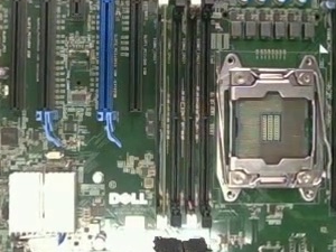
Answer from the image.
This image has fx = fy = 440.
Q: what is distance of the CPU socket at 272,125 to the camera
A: 31.5cm
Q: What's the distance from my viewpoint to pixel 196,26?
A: 30.8cm
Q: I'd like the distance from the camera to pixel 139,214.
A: 31.6cm
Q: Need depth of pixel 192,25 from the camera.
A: 30.8cm
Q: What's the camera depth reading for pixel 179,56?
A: 31.0cm
